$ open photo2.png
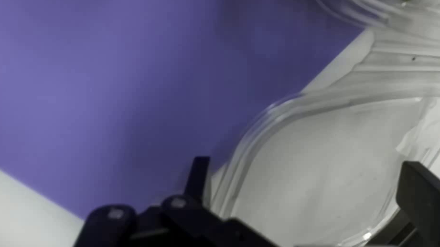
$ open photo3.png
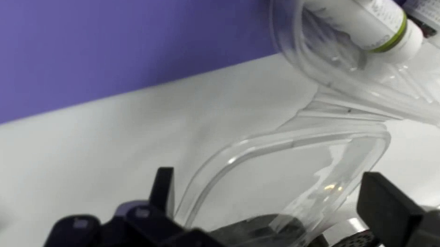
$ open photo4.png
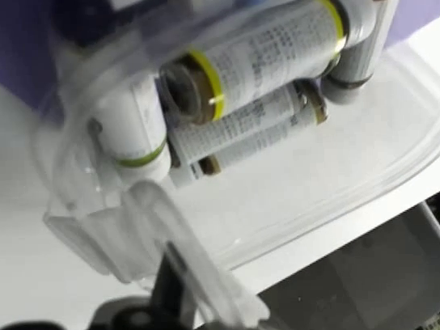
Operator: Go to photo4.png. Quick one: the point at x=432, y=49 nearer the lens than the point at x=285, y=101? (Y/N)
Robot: N
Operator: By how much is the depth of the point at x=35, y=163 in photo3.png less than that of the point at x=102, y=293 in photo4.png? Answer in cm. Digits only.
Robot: 22.5
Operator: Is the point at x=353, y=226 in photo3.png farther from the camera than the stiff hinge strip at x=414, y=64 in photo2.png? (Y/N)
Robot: Y
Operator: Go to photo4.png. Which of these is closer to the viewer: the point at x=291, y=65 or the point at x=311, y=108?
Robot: point at x=291, y=65
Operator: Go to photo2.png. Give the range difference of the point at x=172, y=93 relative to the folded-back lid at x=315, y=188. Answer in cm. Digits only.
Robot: -6.6
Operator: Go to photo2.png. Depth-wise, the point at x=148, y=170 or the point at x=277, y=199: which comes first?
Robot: point at x=148, y=170
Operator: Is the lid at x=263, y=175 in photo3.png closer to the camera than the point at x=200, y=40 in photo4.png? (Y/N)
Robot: N
